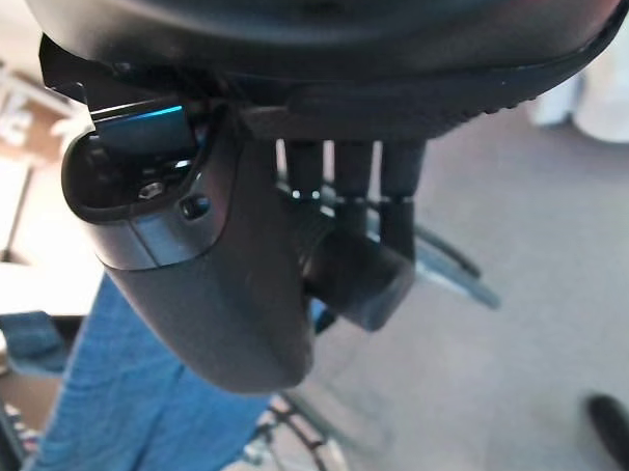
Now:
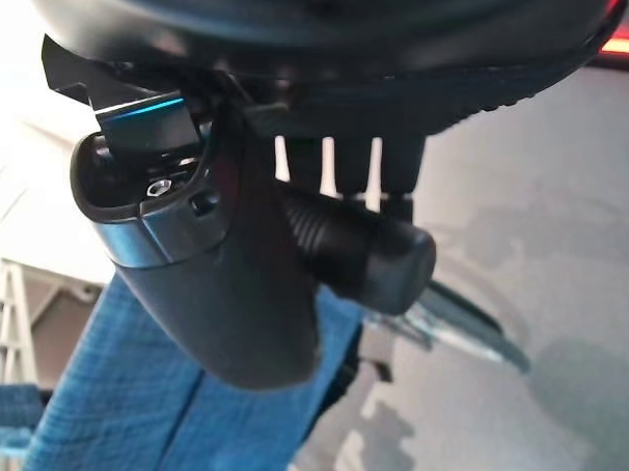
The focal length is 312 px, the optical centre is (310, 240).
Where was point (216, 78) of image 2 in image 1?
on the gripper
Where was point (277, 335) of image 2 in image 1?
on the gripper
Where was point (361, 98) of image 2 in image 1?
on the gripper
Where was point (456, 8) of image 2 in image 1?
on the gripper
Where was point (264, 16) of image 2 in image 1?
on the gripper
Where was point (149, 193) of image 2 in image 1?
on the gripper
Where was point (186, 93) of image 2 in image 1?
on the gripper
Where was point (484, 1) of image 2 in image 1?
on the gripper
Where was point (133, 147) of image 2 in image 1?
on the gripper
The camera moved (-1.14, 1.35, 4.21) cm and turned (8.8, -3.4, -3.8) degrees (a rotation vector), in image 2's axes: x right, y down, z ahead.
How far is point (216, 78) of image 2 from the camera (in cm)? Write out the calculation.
In image 1: it moves with the camera, so can't triangulate
Depth by eye ~ 6.2 cm
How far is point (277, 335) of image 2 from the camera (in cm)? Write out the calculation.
In image 1: it moves with the camera, so can't triangulate
Depth by eye ~ 7.8 cm
